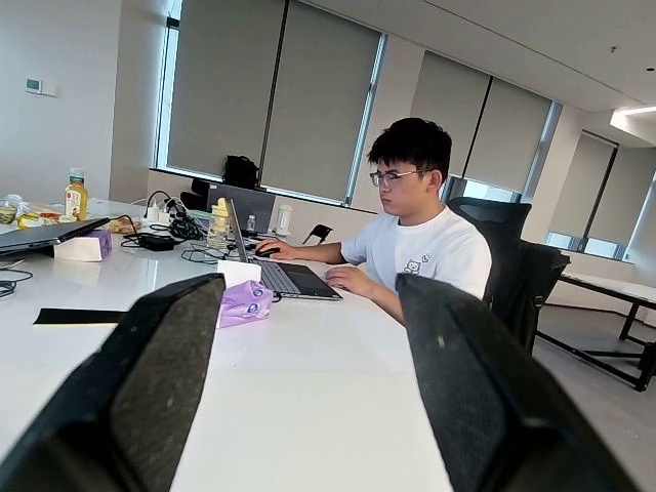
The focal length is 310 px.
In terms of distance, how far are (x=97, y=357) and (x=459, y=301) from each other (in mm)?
78

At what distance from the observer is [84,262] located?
0.74m

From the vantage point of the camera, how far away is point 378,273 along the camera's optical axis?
3.401 ft

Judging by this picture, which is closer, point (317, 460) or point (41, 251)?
point (317, 460)

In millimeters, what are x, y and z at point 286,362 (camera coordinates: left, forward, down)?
(52, 487, 154)

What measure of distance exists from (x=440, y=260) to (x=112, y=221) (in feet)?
3.33

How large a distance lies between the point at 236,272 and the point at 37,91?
2086mm

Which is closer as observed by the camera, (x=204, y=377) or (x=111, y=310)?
(x=204, y=377)

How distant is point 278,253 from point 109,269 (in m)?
0.57

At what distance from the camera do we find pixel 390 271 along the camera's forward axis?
98.4 centimetres

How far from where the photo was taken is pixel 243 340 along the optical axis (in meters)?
0.53

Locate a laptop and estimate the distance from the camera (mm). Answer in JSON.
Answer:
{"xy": [276, 273], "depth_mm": 961}

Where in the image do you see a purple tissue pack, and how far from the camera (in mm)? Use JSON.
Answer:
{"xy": [243, 303], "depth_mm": 572}

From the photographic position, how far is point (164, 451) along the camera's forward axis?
6.9 centimetres

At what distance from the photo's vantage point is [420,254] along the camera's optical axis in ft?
2.98

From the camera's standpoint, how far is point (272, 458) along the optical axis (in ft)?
1.01

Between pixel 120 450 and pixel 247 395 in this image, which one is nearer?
pixel 120 450

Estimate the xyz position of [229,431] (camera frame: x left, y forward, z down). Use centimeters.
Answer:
(9.6, 33.2, 17.7)

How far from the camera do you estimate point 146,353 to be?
0.06m
